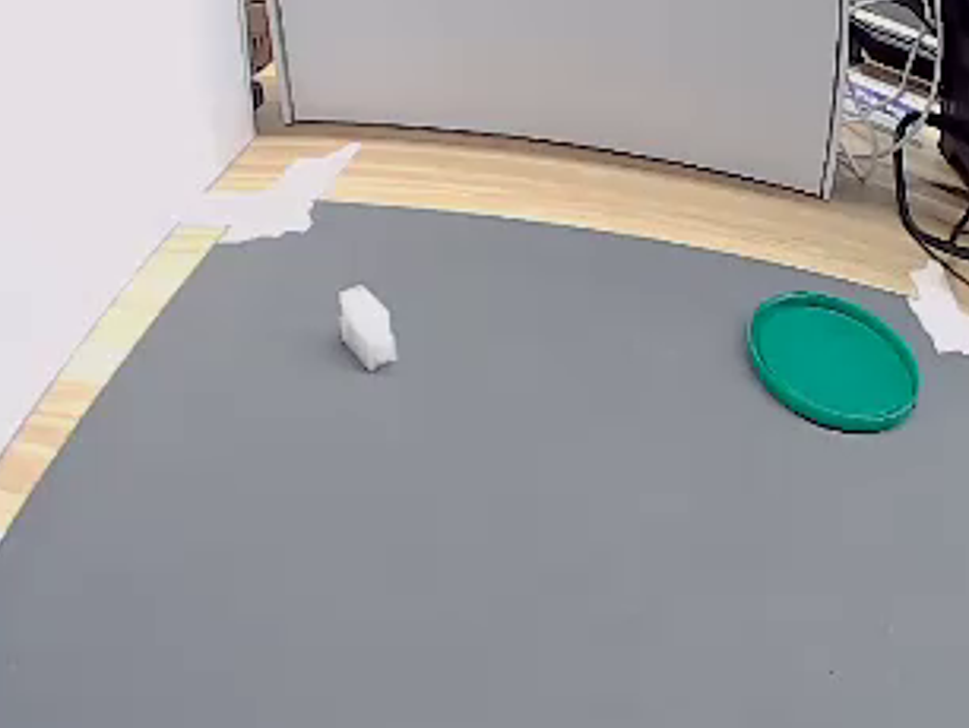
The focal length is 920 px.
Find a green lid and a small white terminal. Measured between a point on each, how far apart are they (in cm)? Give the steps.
Green lid: pixel (837, 365), depth ≈ 33.5 cm
Small white terminal: pixel (368, 324), depth ≈ 34.5 cm
Difference across the image ≈ 19.8 cm
Depth difference = 34.5 - 33.5 = 1.0 cm
Distance = √(difference across the image² + depth difference²) = √(19.8² + 1.0²) = 19.8 cm
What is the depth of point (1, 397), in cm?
33.0
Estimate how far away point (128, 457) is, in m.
0.331
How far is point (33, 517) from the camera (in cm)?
31.2
